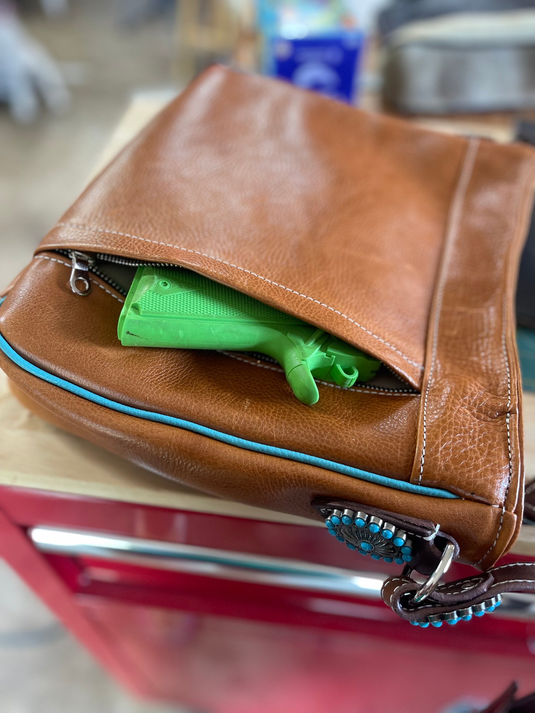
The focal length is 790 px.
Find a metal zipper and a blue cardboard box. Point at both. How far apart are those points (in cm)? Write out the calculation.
Metal zipper: at (90, 266), depth ≈ 41.8 cm
Blue cardboard box: at (318, 62), depth ≈ 73.2 cm
Offset in the image plane ≈ 26.5 cm
Depth offset = 73.2 − 41.8 = 31.4 cm
Straight-line distance = √(offset in the image plane² + depth offset²) = √(26.5² + 31.4²) = 41.1 cm
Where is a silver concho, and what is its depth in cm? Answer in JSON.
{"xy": [369, 535], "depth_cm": 38.0}
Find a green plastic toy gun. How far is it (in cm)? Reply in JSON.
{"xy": [235, 329], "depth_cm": 39.6}
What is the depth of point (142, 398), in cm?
39.1
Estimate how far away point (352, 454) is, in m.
0.38
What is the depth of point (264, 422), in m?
0.39
